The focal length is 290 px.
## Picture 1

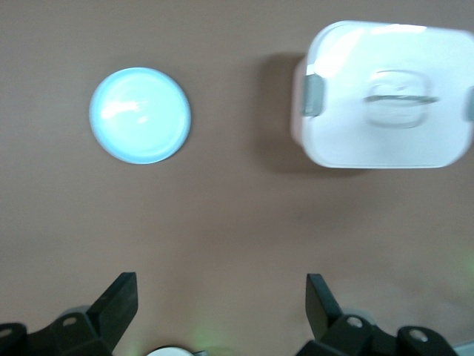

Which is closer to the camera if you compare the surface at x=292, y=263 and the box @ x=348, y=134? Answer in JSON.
{"answer": "box @ x=348, y=134"}

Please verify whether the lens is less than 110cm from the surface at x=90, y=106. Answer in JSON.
{"answer": true}

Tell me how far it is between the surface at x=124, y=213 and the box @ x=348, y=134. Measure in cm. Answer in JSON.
{"answer_cm": 47.7}

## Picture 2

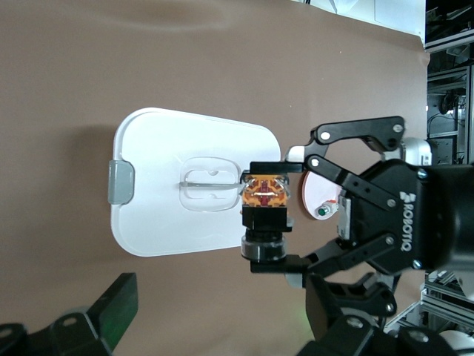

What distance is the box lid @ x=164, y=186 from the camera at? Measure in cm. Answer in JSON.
{"answer_cm": 46.5}

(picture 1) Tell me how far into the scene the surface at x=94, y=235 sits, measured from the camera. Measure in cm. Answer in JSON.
{"answer_cm": 61.6}

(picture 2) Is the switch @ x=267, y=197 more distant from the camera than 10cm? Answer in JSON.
{"answer": true}

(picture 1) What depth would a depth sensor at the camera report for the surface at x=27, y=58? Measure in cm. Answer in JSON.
{"answer_cm": 52.7}

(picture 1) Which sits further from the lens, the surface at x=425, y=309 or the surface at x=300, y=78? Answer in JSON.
{"answer": "surface at x=425, y=309"}

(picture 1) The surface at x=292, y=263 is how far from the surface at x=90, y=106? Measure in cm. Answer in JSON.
{"answer_cm": 56.4}

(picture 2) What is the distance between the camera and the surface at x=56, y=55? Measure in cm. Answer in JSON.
{"answer_cm": 49.7}

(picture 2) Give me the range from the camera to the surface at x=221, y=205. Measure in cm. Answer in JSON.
{"answer_cm": 53.3}

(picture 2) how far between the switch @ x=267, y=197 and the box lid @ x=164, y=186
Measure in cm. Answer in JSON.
{"answer_cm": 29.2}

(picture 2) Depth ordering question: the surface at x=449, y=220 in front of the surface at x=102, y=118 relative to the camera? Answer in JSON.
{"answer": true}

